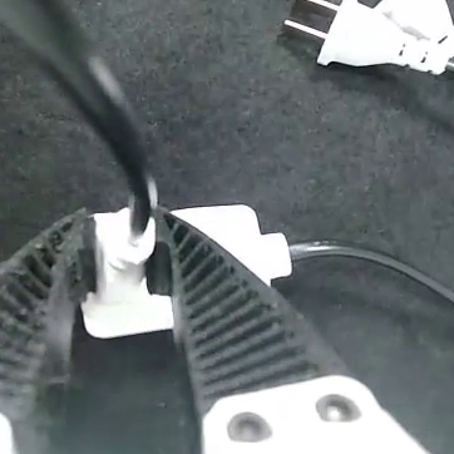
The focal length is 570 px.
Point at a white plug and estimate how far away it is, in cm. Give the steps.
Location: (360, 36)
Edges: (364, 65), (369, 7)
Span in pixels = √((369 - 364)² + (65 - 7)²) = 58 px
True span ≈ 2.0 cm
Distance = focal length × true span / span in pixels = 570 × 2.0 / 58 = 19.7 cm
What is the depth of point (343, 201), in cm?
18.1
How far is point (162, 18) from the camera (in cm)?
19.3
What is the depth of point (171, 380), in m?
0.160
